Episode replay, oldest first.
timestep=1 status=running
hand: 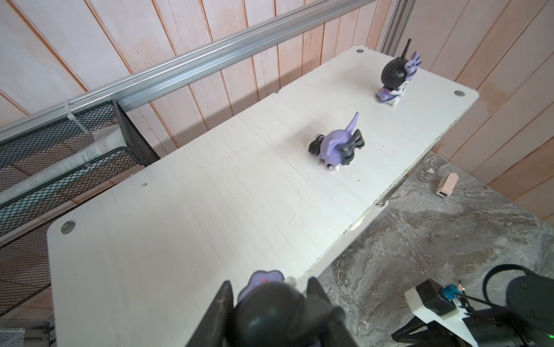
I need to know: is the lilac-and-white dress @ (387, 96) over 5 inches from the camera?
yes
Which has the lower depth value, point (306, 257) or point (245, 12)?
The nearer one is point (306, 257).
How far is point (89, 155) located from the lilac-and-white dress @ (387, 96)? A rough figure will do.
Roughly 15 inches.
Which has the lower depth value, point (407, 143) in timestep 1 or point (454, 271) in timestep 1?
point (407, 143) in timestep 1
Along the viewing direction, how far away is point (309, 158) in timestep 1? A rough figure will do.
About 8 inches from the camera.
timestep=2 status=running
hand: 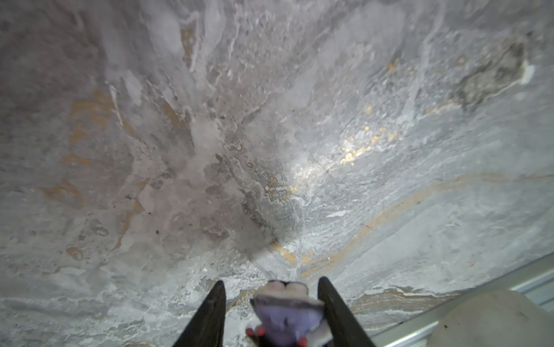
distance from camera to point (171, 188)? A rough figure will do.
Depth: 4 inches.
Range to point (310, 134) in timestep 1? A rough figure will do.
The depth is 9 inches.
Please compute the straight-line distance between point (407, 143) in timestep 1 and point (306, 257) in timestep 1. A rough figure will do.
About 7 inches, straight-line.
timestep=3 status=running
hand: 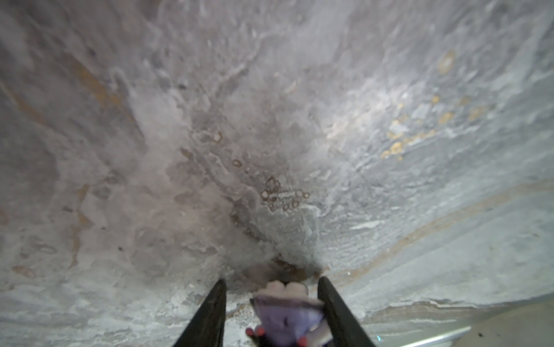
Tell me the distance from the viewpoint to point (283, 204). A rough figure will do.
Close to 3 inches.
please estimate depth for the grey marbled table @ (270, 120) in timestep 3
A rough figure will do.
Its depth is about 2 inches.
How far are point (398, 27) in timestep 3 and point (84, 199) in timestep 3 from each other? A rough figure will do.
My estimate is 4 inches.
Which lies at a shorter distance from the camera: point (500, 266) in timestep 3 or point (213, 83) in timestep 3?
Point (213, 83) in timestep 3, I think.
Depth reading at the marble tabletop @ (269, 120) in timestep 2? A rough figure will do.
The camera is 4 inches from the marble tabletop @ (269, 120) in timestep 2.
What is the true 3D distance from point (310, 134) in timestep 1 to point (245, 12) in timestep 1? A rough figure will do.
My estimate is 10 inches.
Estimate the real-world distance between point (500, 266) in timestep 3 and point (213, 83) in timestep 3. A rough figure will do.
Roughly 6 inches.
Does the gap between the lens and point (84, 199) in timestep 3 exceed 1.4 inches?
yes
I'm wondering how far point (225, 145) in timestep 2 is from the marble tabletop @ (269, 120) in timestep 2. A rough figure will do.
Around 1 inch.
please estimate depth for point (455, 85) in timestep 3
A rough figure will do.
Estimated at 2 inches.
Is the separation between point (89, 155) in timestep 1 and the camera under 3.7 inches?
no
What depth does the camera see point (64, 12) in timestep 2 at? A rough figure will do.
Looks like 3 inches.
